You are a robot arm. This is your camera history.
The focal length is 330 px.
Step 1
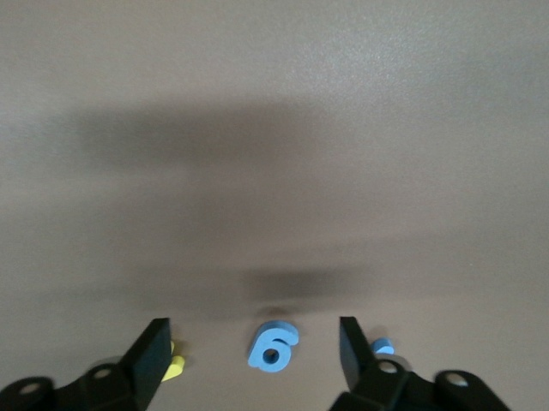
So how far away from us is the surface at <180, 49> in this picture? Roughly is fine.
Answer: Looks like 6 in.
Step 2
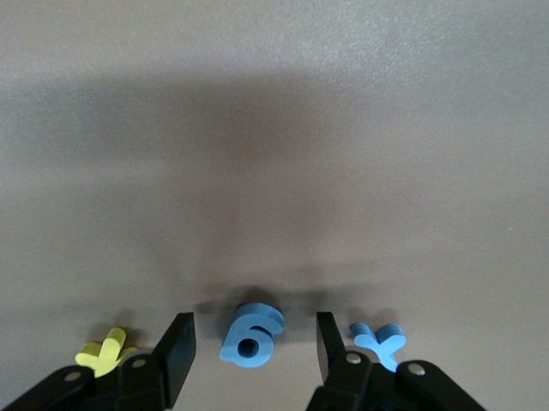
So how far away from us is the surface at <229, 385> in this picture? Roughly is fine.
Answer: 7 in, roughly.
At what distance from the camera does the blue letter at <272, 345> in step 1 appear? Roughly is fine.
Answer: Around 8 in.
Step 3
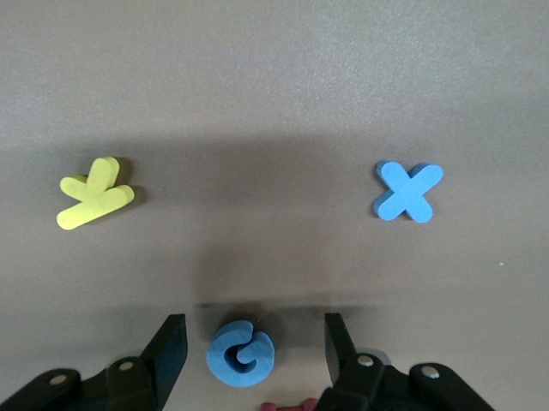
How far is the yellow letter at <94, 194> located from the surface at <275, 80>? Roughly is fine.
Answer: Around 3 in.
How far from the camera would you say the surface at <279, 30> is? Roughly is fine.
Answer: Roughly 5 in.
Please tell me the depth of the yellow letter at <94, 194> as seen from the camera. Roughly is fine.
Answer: I'd estimate 5 in.
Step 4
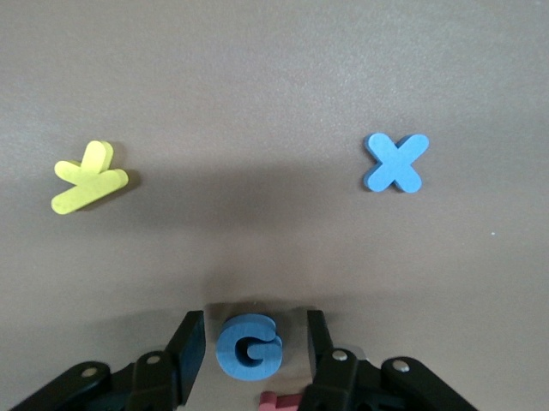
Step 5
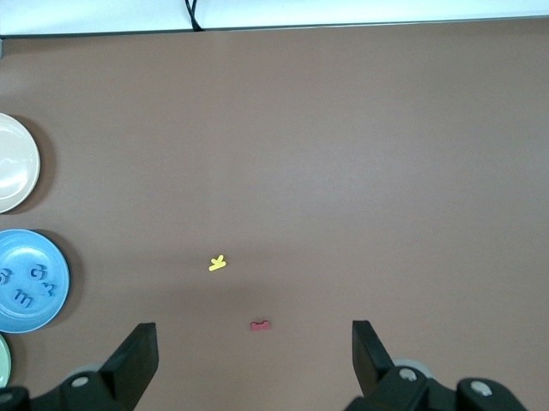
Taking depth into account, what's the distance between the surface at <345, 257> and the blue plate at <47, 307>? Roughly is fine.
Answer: The distance is about 23 in.
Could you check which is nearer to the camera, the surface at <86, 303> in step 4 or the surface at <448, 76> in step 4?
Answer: The surface at <448, 76> in step 4 is closer.
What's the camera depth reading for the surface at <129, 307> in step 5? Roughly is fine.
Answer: The camera is 25 in from the surface at <129, 307> in step 5.
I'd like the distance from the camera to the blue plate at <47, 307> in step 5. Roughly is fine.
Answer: It's roughly 25 in from the lens.
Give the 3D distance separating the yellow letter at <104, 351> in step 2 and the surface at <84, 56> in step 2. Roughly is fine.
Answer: About 5 in.
